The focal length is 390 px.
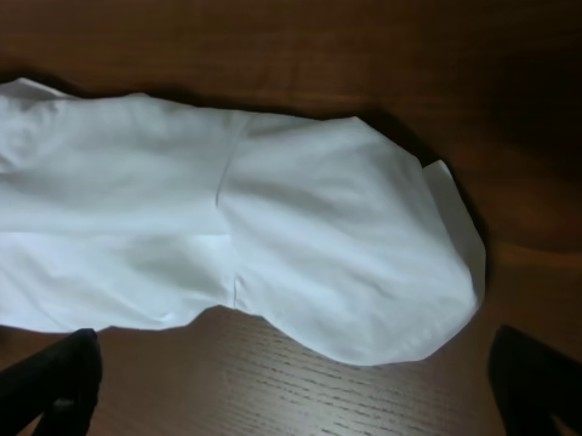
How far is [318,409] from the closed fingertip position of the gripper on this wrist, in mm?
157

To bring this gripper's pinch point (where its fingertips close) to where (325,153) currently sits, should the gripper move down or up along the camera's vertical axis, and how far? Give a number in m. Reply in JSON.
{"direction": "up", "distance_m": 0.069}

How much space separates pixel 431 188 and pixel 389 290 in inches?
2.19

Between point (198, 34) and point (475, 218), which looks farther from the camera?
point (198, 34)

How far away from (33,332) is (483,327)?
1.094 feet

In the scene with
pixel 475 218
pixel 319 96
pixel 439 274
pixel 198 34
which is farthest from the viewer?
pixel 198 34

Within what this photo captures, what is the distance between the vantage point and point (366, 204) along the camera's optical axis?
194 millimetres

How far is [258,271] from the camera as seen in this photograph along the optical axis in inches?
8.74

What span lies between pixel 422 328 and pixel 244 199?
11.3cm

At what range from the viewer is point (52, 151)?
0.909 feet

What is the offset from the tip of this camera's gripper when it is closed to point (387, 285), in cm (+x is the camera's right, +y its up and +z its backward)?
(4.8, 0.1, -10.0)

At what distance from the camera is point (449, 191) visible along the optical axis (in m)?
0.20

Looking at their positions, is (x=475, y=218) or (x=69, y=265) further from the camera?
(x=69, y=265)

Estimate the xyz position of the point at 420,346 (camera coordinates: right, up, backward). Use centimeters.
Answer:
(6.5, -6.5, -19.8)

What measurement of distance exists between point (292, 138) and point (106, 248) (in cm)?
15.5

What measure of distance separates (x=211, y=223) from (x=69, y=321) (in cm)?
15.2

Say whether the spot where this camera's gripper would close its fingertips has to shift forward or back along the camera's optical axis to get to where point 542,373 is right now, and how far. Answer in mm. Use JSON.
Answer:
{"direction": "back", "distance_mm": 20}

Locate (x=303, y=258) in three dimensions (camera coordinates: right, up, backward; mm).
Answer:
(7, -21, -208)

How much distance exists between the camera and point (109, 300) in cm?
27.7

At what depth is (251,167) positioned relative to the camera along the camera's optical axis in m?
0.22

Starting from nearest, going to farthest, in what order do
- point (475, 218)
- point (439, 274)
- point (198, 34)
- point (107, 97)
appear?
point (439, 274) → point (475, 218) → point (198, 34) → point (107, 97)

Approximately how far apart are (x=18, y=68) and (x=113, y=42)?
10.8cm

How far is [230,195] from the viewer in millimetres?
218

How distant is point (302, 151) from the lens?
21.3 centimetres

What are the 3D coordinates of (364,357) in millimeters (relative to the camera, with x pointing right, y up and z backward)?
(39, -74, -206)

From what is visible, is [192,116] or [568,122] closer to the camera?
[568,122]

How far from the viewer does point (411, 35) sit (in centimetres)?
21.7
